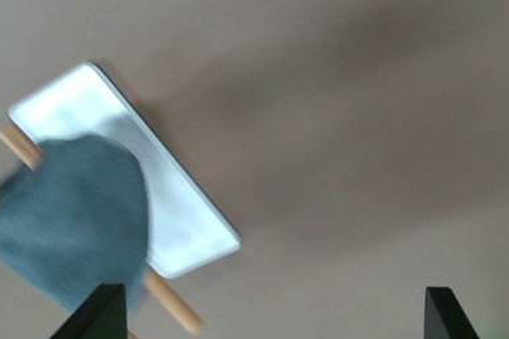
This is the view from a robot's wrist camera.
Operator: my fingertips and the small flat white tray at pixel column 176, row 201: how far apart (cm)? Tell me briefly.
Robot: Looks like 38.1 cm.
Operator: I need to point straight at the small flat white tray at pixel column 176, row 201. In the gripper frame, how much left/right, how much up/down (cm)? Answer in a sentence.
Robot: You'd move 12.7 cm to the left and 6.9 cm down.
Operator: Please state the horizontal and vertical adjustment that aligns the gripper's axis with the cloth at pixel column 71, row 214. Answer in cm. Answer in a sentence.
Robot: The sideways and vertical offset from the gripper's axis to the cloth at pixel column 71, row 214 is 17.3 cm to the left and 4.1 cm down.
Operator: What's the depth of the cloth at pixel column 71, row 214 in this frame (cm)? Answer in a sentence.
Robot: That's 38.6 cm.
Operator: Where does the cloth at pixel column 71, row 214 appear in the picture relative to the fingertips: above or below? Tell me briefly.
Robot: In the picture, the cloth at pixel column 71, row 214 is above the fingertips.
